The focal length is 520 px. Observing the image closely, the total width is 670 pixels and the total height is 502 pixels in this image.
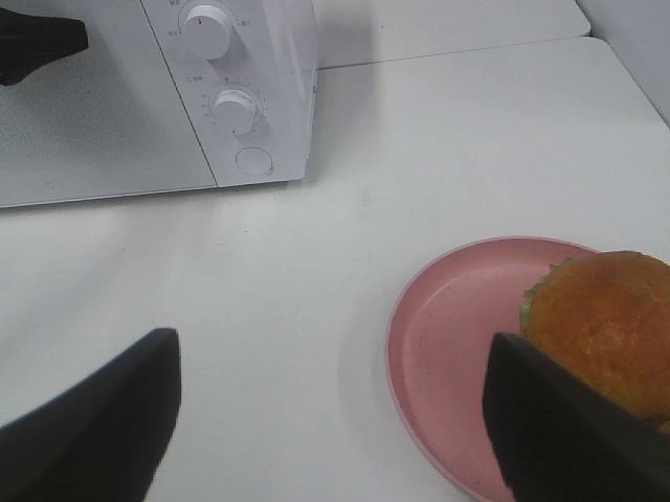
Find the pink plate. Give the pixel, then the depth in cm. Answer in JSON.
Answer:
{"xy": [460, 335], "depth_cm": 38.8}

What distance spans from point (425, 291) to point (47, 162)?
37.7cm

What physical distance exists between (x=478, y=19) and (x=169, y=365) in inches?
28.05

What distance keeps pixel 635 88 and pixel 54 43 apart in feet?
1.817

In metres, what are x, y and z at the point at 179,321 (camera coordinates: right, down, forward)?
(-0.132, 0.076, 0.443)

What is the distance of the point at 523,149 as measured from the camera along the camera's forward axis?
52.7cm

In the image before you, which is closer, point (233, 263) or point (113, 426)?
point (113, 426)

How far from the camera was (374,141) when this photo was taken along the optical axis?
22.35 inches

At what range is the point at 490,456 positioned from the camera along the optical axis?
1.085ft

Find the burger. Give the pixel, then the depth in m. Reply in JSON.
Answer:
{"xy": [608, 323], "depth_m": 0.252}

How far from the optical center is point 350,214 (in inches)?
19.63

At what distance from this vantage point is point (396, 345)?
0.378m

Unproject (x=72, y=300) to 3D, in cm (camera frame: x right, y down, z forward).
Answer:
(-23.7, 6.3, 47.5)

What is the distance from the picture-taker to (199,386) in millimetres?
400

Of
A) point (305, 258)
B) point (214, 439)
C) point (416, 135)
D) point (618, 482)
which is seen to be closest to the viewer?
point (618, 482)

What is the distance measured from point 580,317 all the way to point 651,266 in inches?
1.85

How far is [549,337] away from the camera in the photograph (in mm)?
273

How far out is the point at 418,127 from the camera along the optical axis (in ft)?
1.885

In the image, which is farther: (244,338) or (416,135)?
(416,135)
